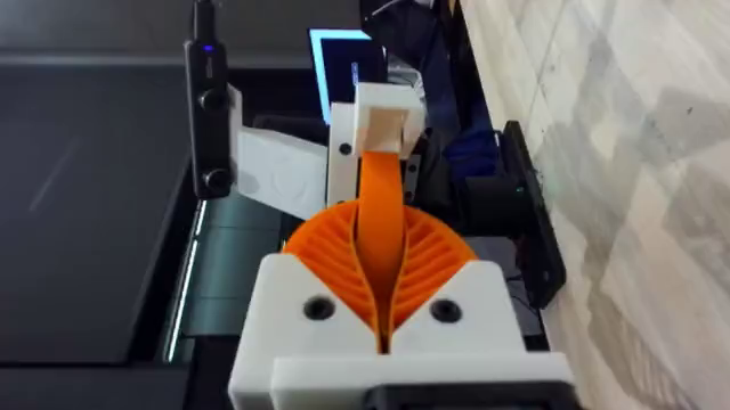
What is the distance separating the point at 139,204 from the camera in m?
2.736

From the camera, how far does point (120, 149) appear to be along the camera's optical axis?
3010 mm

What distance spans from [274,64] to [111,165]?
1534 millimetres

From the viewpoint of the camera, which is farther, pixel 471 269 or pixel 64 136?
pixel 64 136

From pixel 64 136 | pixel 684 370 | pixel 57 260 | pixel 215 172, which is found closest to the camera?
pixel 684 370

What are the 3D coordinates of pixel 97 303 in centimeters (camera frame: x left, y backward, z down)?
(151.4, -231.6, 58.2)

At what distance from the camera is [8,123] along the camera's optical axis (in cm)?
307.2

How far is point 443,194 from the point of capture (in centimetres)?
37.4

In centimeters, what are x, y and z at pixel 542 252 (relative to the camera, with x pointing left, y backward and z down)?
(-15.4, -37.2, 4.8)

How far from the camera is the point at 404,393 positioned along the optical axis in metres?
0.090

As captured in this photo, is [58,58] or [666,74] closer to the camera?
[666,74]

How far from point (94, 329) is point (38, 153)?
150.6 cm

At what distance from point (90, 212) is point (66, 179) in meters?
0.372

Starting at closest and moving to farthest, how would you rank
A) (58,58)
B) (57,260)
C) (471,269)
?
1. (471,269)
2. (57,260)
3. (58,58)

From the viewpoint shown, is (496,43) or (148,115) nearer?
(496,43)

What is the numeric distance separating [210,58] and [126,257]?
2615 mm

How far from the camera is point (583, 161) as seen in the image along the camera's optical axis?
1.052 ft

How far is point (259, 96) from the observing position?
3724 millimetres

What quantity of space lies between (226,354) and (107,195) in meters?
1.631

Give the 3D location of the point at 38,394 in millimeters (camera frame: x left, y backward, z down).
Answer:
(1592, -2001, 942)

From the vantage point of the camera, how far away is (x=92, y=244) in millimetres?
2536

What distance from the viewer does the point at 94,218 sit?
2649 mm

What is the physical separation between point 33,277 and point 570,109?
296.7cm
